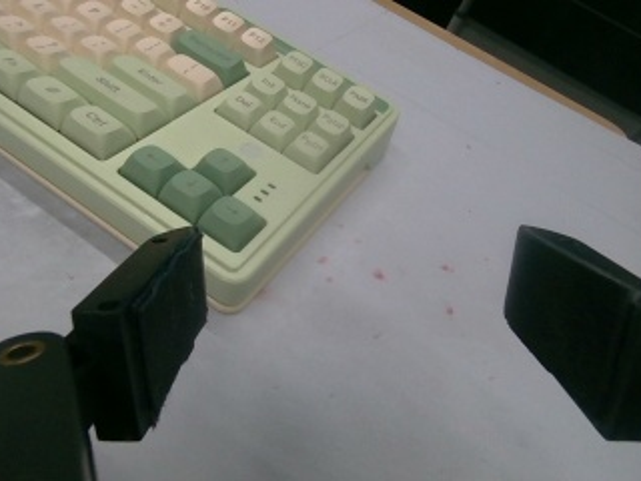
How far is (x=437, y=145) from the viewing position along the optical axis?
0.296 m

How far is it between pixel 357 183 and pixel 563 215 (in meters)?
0.154

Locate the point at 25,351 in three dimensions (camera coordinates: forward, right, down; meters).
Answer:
(0.065, -0.044, 0.017)

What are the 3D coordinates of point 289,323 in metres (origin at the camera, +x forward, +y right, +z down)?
(0.171, -0.012, 0.033)

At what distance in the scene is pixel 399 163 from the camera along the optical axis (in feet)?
0.878

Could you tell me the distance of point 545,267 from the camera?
0.087 m

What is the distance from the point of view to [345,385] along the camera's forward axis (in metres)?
0.162

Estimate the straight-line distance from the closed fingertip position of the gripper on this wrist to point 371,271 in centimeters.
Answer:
9.2

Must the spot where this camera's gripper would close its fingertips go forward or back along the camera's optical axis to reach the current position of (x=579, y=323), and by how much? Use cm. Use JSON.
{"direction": "back", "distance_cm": 3.3}

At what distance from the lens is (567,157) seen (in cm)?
34.9

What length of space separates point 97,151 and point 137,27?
86 mm

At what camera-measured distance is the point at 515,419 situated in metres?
0.176

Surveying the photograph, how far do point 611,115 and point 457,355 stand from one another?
1.636 metres

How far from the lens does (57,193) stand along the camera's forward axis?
174 mm

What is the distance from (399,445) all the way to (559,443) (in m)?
0.073

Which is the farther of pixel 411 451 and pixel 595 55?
pixel 595 55

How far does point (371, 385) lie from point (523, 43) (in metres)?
1.645

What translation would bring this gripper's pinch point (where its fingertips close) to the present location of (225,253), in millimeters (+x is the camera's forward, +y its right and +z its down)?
(44, -43, -2)

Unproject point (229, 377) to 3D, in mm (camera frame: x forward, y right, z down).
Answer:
(150, -31, 47)

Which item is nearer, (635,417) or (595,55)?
(635,417)

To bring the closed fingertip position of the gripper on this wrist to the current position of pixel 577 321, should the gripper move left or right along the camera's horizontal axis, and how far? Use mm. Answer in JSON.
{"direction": "right", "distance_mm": 38}

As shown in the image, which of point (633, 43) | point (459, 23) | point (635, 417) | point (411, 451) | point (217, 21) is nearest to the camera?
point (635, 417)

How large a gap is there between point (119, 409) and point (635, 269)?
0.313 metres

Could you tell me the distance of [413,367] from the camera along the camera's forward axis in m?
0.176

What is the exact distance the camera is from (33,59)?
0.608 feet

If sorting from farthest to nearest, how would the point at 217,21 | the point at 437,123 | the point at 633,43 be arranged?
the point at 633,43, the point at 437,123, the point at 217,21
